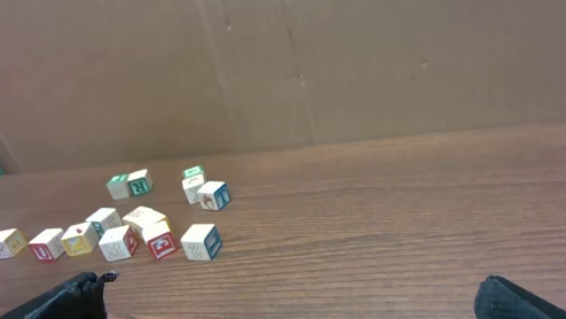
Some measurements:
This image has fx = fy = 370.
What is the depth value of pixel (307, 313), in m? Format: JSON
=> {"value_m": 0.325}
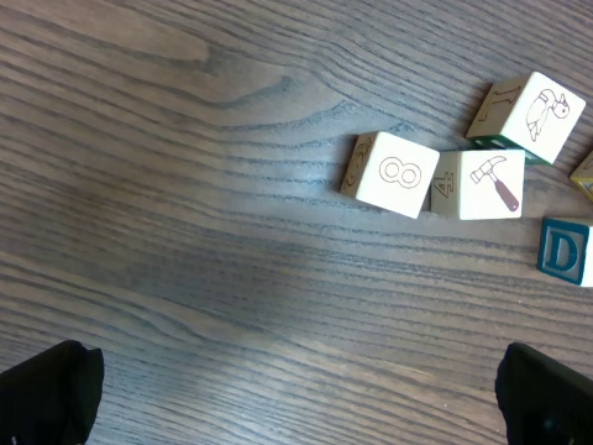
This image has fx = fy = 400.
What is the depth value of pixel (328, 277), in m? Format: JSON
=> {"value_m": 0.204}
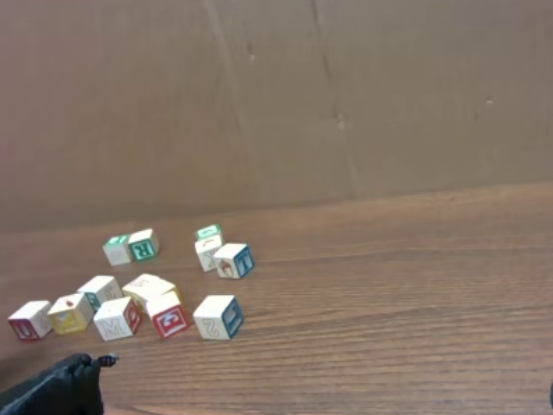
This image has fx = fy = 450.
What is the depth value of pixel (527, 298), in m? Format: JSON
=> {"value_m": 0.361}
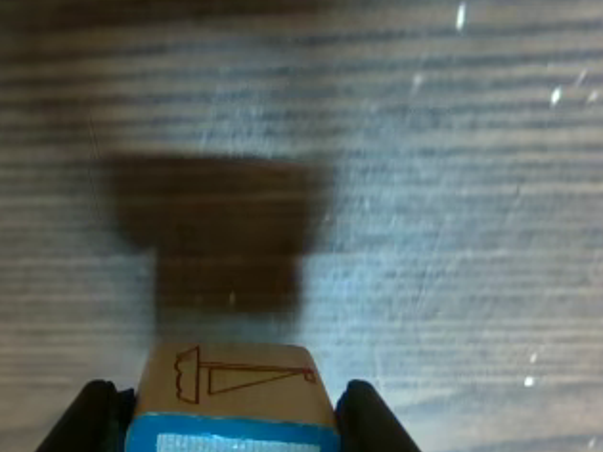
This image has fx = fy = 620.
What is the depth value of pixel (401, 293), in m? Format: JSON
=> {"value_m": 0.118}
